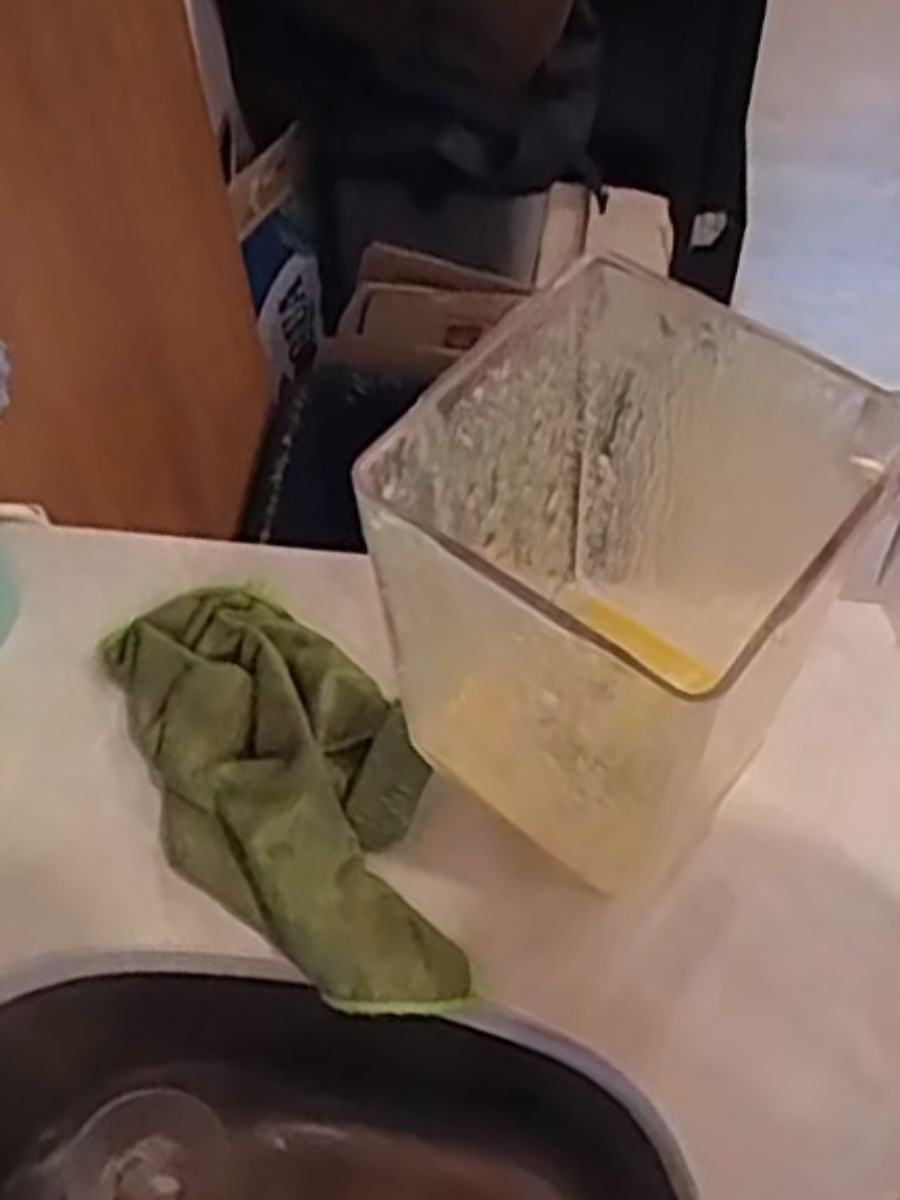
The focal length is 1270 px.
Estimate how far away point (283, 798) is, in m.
0.548
